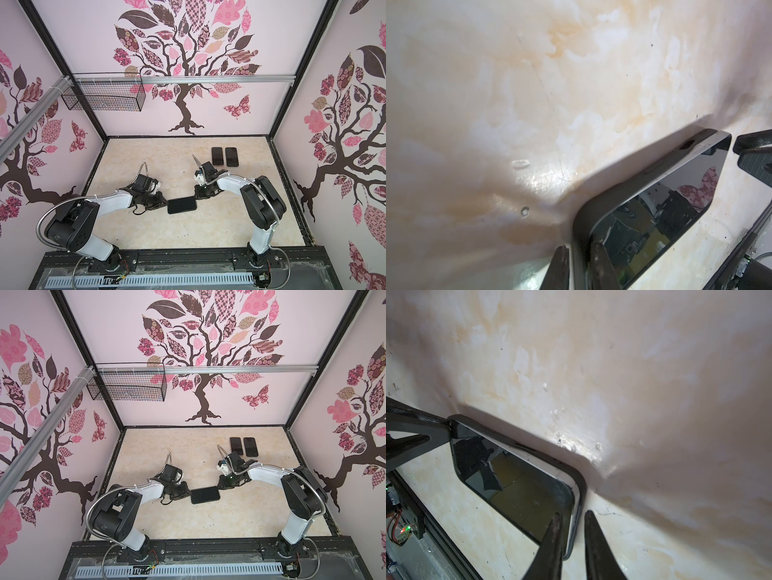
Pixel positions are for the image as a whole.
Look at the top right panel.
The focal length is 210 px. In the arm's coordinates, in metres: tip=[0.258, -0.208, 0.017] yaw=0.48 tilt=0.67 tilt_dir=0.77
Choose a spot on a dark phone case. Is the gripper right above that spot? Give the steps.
Dark phone case: pixel (581, 246)
Where the gripper would land: (576, 260)
Offset right in the picture ≈ 0.003 m
Offset up in the picture ≈ 0.005 m
Picture right, in the arm's axes = (cos(yaw), sin(yaw)) = (cos(0.48), sin(0.48)) = (0.887, 0.462)
Picture up, in the arm's axes = (-sin(yaw), cos(yaw)) = (-0.462, 0.887)
Move = offset right × picture right + offset up × picture up = 0.003 × (0.887, 0.462) + 0.005 × (-0.462, 0.887) = (0.000, 0.006) m
New position = tip + move = (0.258, -0.208) + (0.000, 0.006) = (0.258, -0.202) m
Length of the move = √(0.000² + 0.006²) = 0.006 m
Lined up (within 0.02 m)? 0.006 < 0.02, so yes
